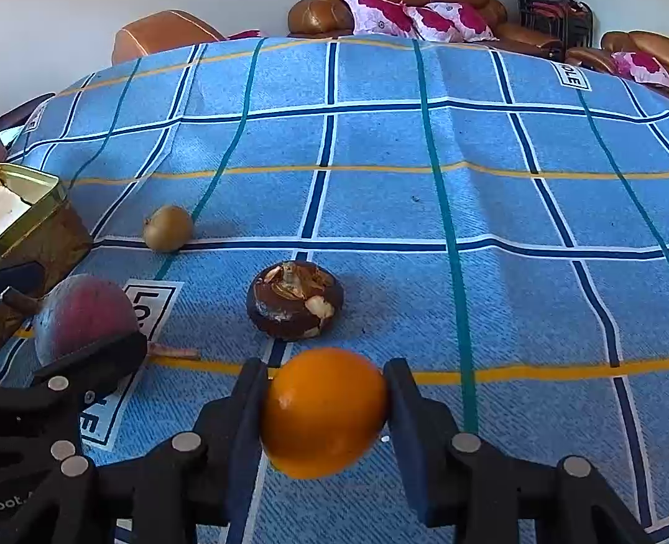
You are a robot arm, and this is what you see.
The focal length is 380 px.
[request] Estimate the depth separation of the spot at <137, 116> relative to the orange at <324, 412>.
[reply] The spot at <137, 116> is farther by 23.6 cm.
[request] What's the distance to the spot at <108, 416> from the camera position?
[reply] Roughly 13.3 cm.
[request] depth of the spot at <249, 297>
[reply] Approximately 16.0 cm.
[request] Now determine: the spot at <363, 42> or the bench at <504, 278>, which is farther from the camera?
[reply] My answer is the spot at <363, 42>.
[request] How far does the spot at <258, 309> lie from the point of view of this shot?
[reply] Depth: 15.5 cm.
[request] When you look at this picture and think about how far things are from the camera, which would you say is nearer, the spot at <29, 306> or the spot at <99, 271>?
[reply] The spot at <29, 306>, it seems.
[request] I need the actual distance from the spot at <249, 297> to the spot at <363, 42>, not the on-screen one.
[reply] Approximately 27.5 cm.
